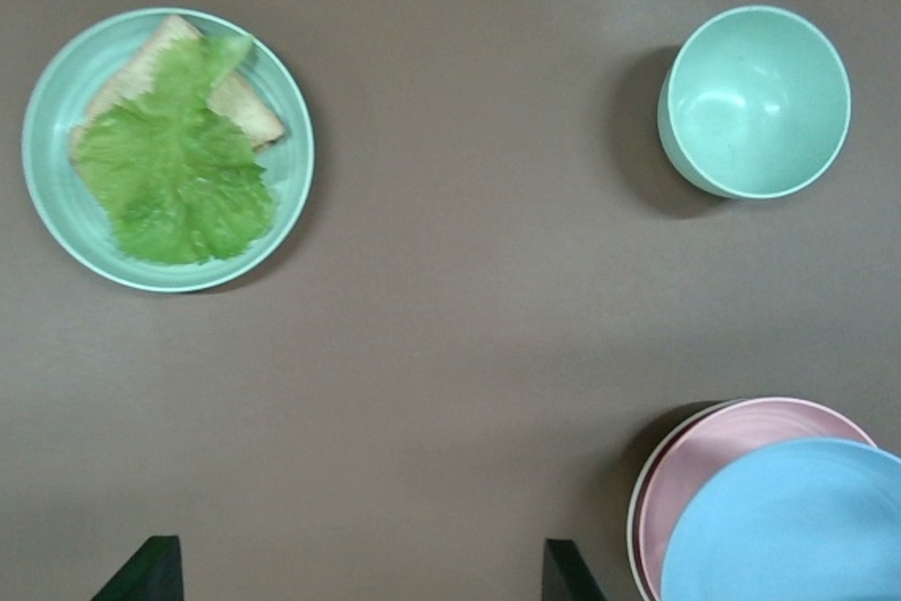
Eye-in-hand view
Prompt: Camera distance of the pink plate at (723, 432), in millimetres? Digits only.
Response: 460

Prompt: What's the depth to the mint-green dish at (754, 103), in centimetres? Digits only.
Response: 45.8

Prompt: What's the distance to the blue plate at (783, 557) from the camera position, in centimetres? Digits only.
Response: 38.9

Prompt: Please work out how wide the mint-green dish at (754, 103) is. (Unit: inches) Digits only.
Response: 5.3

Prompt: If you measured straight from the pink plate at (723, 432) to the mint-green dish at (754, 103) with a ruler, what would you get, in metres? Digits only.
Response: 0.249

